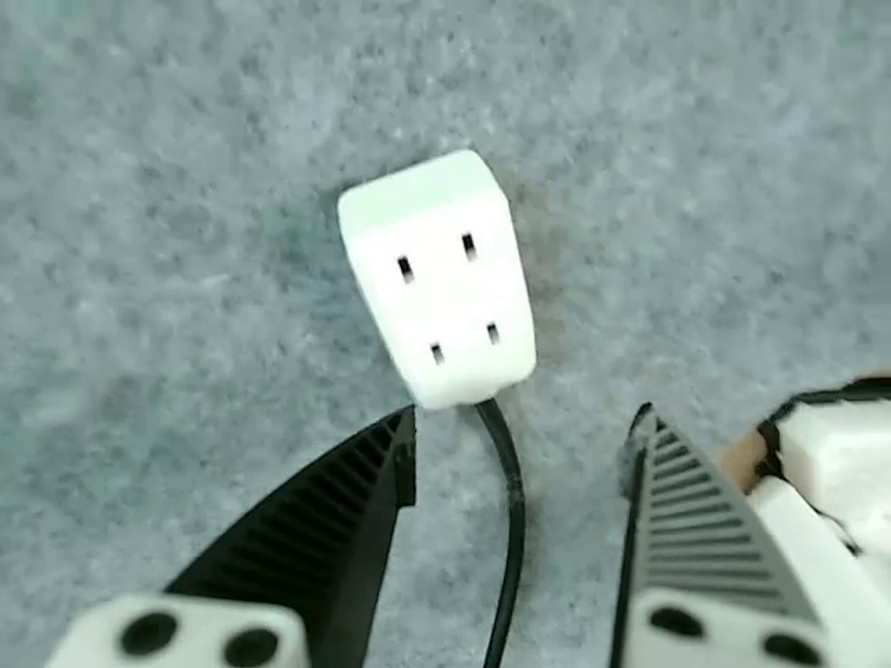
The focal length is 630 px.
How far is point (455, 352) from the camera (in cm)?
12.3
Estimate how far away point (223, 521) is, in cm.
16.2
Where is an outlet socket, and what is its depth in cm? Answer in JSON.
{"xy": [439, 279], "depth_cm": 11.2}
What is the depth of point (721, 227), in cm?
14.6
